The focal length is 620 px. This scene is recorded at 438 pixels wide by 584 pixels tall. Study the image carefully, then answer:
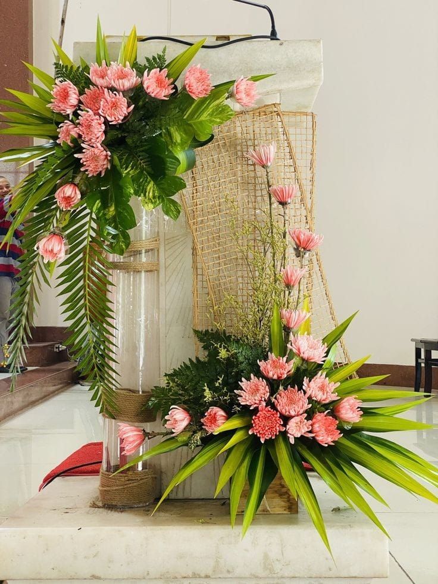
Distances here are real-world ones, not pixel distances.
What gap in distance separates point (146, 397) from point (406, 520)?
1.11m

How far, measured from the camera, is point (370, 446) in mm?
1163

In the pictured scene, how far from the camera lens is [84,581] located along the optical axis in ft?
3.78

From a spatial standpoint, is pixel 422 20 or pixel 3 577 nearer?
pixel 3 577

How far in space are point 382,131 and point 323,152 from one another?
2.03 ft

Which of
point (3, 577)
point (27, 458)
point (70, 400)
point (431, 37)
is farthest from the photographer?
point (431, 37)

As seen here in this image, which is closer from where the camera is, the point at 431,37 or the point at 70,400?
the point at 70,400

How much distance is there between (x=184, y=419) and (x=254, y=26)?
6.10 m

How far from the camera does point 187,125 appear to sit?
1.12 meters

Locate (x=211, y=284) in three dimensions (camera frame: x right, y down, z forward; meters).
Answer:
(-0.02, -0.02, 1.32)

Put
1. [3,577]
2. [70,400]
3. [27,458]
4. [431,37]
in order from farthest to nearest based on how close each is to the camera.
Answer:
[431,37]
[70,400]
[27,458]
[3,577]

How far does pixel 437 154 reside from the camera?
20.0 ft

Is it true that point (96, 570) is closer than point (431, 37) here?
Yes

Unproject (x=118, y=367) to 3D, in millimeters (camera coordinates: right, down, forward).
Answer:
(-214, 160, 1319)

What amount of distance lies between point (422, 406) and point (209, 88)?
4.01 metres

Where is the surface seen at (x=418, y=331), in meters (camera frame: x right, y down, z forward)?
(1.94, 0.38, 6.04)

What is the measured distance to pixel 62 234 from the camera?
1.11 metres

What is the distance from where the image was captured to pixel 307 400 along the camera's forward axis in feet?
3.57

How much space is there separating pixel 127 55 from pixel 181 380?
626mm

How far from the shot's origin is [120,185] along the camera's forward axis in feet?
3.55

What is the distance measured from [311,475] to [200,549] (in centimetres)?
69

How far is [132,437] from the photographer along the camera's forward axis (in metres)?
1.15

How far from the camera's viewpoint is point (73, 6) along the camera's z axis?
21.7ft
